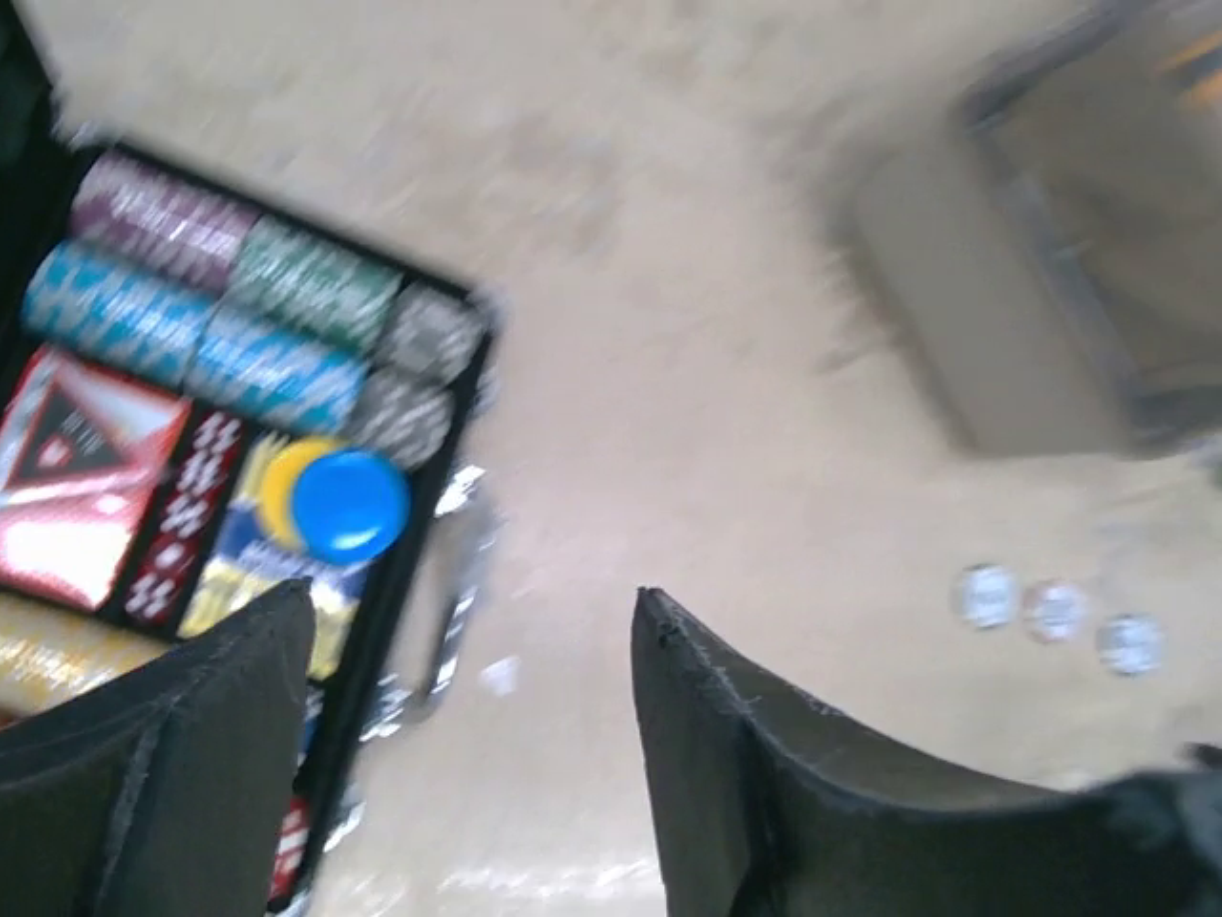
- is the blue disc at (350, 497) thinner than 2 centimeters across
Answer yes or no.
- No
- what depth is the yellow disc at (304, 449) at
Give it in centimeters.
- ~36.0 centimeters
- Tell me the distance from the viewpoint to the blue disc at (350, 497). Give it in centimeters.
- ~35.8 centimeters
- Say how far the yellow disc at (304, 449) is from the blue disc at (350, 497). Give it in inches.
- ~1.2 inches
